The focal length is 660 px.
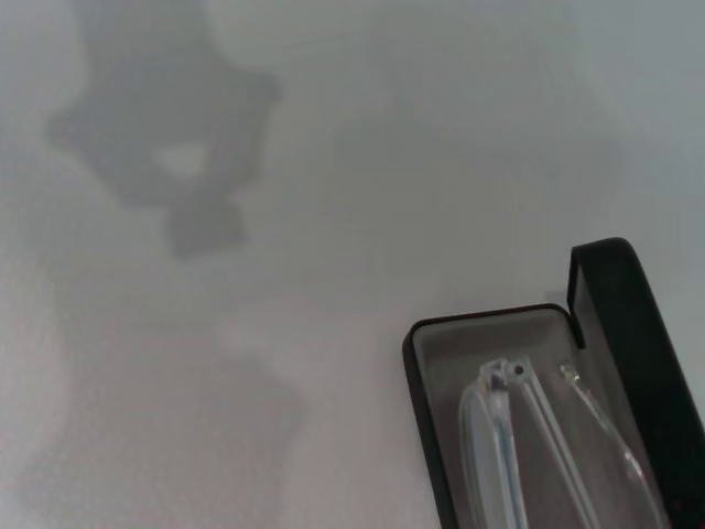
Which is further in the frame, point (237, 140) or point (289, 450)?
point (237, 140)

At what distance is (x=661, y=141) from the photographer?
0.340 meters

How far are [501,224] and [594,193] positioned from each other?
52 millimetres

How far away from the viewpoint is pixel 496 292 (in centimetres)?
28.6

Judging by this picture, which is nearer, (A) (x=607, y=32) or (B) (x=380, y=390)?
(B) (x=380, y=390)

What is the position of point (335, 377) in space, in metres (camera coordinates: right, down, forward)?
(-0.010, 0.043, 0.260)

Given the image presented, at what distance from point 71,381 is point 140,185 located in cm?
8.5

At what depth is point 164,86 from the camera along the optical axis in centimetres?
30.2

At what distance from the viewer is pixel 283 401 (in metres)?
0.252

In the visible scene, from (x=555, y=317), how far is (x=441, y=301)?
0.046 meters

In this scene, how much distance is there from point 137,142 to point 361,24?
12.9 cm

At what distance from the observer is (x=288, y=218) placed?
285 millimetres

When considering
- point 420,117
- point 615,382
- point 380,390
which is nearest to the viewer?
point 615,382

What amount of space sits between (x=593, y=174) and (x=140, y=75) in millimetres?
216

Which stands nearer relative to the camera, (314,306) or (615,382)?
(615,382)

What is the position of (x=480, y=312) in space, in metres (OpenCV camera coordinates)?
(0.049, 0.019, 0.272)

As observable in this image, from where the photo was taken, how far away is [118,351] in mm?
250

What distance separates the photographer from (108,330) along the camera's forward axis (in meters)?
0.253

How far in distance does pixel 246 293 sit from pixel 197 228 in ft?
0.115

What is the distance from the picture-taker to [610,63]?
14.03 inches

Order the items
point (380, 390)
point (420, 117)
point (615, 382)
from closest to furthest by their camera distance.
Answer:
1. point (615, 382)
2. point (380, 390)
3. point (420, 117)

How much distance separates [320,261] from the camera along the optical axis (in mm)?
279

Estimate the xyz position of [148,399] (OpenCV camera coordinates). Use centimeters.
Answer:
(-7.7, 4.8, 24.5)
